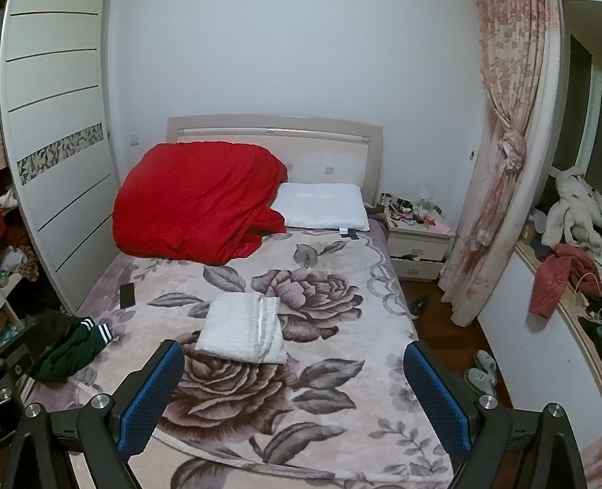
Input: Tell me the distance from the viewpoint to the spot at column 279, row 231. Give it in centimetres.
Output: 150.0cm from the camera.
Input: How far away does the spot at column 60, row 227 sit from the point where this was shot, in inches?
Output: I'd say 49.7in.
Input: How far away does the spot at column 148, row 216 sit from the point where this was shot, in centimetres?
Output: 125.7cm, roughly.
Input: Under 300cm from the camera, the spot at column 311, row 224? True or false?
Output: true
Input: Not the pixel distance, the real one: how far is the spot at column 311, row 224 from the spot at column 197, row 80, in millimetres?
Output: Looks like 1252mm.
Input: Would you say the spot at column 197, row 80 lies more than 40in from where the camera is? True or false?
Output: true
